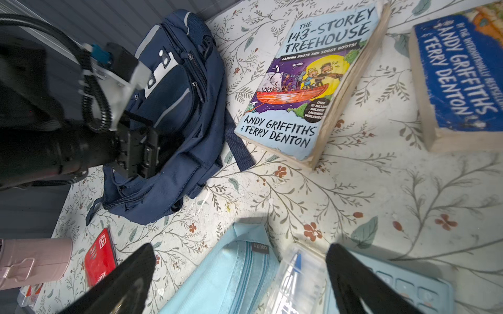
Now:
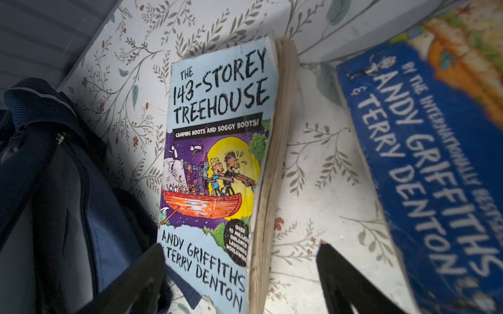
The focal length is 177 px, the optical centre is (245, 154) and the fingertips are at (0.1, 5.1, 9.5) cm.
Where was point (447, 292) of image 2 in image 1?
[459, 121]
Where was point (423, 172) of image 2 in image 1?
[457, 71]
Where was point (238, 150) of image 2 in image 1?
[334, 61]
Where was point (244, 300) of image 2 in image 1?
[312, 139]
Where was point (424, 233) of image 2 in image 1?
[451, 98]
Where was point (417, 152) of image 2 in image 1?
[456, 62]
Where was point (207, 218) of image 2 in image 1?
[293, 102]
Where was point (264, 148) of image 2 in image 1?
[357, 55]
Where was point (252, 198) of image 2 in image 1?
[337, 84]
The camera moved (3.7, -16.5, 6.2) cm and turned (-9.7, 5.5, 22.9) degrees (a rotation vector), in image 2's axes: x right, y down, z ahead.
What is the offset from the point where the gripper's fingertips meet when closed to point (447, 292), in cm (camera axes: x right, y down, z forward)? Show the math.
Match in image 1: (459, 121)
Lens distortion: small
Corrected for the turn = (459, 121) rotated by (9.7, -5.5, -22.9) degrees = (403, 17)
Parallax in y = 17 - 292 = -275 px
Pixels from centre = 17 - 154 = -137 px
Depth = (focal length * move down - pixels from centre * move ahead) / parallax = (177 * (-16.5) - (-137) * 6.2) / (-275) = (-2920.5 - (-849.4)) / (-275) = -2071.1 / (-275) = 7.5 cm
Right of the camera ~ 8.7 cm
Down from the camera ~ 5.5 cm
From the fingertips = (right, down, depth) - fingertips = (8.7, 5.5, 7.5) - (0.1, 5.1, 9.5) = (8.6, 0.4, -2.0) cm
If I closed now, would that point be between the fingertips? no
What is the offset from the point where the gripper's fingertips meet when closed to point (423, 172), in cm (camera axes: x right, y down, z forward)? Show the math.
Match in image 1: (457, 71)
Lens distortion: small
Corrected for the turn = (457, 71) rotated by (9.7, -5.5, -22.9) degrees = (390, -37)
Parallax in y = -37 - 172 = -209 px
Pixels from centre = -37 - 154 = -191 px
Depth = (focal length * move down - pixels from centre * move ahead) / parallax = (177 * (-16.5) - (-191) * 6.2) / (-209) = (-2920.5 - (-1184.2)) / (-209) = -1736.3 / (-209) = 8.3 cm
Right of the camera = (x - centre x) * depth / focal length = (423 - 245) * 8.3 / 177 = 8.3 cm
Down from the camera = (y - centre y) * depth / focal length = (172 - 154) * 8.3 / 177 = 0.8 cm
From the fingertips = (right, down, depth) - fingertips = (8.3, 0.8, 8.3) - (0.1, 5.1, 9.5) = (8.2, -4.3, -1.2) cm
If I closed now, would that point be between the fingertips? no
